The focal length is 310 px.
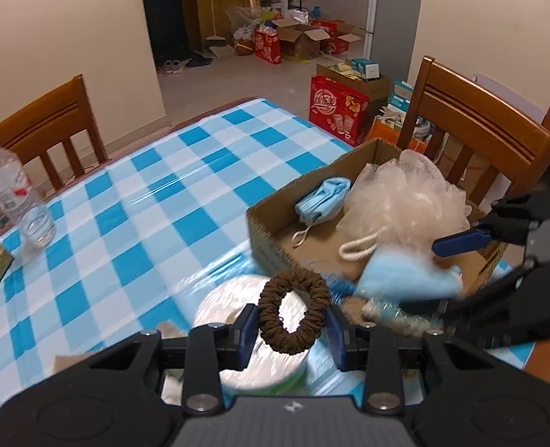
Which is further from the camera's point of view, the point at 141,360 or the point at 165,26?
the point at 165,26

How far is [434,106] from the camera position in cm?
64.4

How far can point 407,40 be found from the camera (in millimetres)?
1679

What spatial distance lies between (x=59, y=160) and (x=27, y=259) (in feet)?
5.45

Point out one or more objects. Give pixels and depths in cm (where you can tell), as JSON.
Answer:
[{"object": "worktop", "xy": [130, 208], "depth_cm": 47.3}, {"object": "paper roll", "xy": [270, 365], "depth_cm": 21.9}, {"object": "brown scrunchie", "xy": [294, 318]}]

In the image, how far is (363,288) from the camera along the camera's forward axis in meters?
0.23

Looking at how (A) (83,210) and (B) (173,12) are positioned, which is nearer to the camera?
(A) (83,210)

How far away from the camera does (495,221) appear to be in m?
0.19

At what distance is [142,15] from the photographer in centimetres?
147.8

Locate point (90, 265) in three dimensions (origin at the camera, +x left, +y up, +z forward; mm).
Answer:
(278, -59, 402)

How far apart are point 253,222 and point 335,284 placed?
11.6cm

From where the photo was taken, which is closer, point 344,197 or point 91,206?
point 344,197

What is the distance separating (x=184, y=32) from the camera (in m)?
3.25

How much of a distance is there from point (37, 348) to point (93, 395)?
41.0 cm

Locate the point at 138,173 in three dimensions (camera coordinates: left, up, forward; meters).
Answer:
(0.255, 0.094, 0.534)

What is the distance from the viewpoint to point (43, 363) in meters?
0.30

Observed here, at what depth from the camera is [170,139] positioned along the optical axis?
601 mm

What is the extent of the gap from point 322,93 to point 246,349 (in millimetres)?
1918
